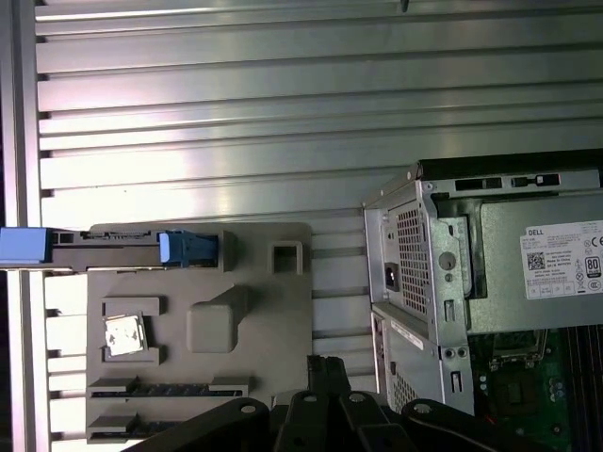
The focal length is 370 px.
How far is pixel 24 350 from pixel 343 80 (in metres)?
0.417

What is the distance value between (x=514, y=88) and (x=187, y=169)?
1.148 feet

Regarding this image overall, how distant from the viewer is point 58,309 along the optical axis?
369 mm

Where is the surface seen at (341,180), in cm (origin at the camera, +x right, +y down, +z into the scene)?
(4.0, -5.1, 37.7)

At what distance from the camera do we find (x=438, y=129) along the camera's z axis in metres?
0.382

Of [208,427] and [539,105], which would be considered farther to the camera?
[539,105]

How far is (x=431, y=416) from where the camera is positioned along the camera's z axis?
0.337 ft

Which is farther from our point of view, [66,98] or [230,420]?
[66,98]

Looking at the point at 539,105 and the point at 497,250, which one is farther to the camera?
the point at 539,105

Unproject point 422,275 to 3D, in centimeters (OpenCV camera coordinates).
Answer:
(8.3, 3.1, 25.6)

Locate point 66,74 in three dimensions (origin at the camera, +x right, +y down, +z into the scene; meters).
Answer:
(-0.241, -0.160, 0.377)

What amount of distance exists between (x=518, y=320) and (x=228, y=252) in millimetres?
235

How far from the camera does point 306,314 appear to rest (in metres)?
0.365

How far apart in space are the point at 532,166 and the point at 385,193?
0.098 meters

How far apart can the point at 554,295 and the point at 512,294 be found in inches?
1.01

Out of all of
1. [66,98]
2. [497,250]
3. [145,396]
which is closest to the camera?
[497,250]

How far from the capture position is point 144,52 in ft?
1.244

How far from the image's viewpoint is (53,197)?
371 mm

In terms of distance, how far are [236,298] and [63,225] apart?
0.685ft

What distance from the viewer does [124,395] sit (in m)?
0.332

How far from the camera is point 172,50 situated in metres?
0.380

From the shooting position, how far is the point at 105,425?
0.333 m

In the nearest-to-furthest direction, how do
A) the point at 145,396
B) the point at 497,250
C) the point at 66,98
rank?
the point at 497,250
the point at 145,396
the point at 66,98
